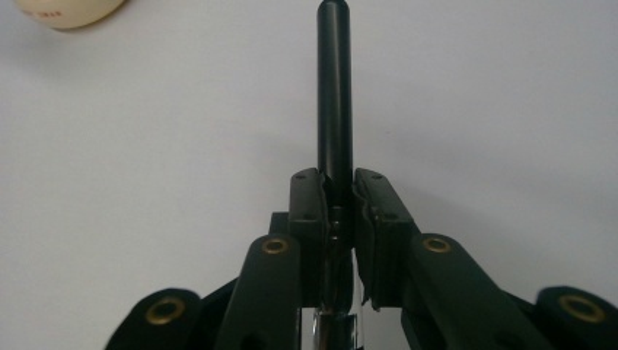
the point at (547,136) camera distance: 15 centimetres
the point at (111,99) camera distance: 21 centimetres
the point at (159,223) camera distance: 17 centimetres
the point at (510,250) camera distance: 13 centimetres
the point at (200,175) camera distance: 18 centimetres
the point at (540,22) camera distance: 18 centimetres
